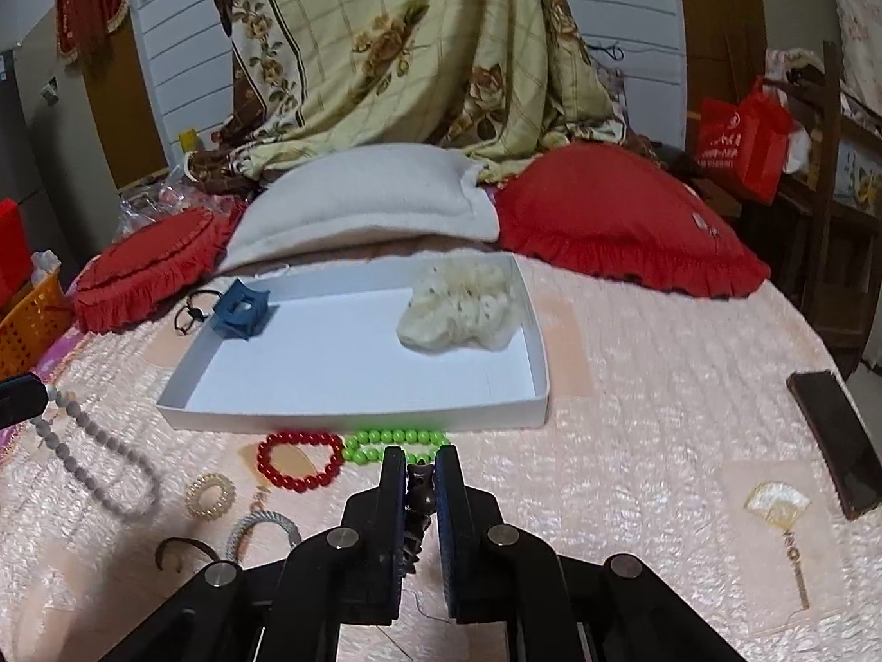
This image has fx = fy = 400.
### Locate the cream scrunchie and estimate the distance from the camera (centimetres).
(x=462, y=307), 34.8 cm

